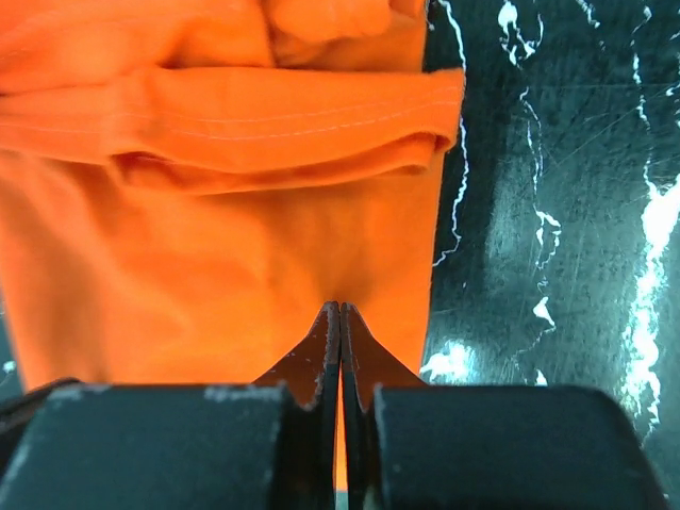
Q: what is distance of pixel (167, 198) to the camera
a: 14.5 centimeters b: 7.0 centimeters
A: a: 14.5 centimeters
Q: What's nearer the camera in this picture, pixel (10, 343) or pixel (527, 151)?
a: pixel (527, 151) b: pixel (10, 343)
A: a: pixel (527, 151)
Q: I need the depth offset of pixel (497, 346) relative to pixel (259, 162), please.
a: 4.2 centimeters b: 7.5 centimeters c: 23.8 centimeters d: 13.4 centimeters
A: a: 4.2 centimeters
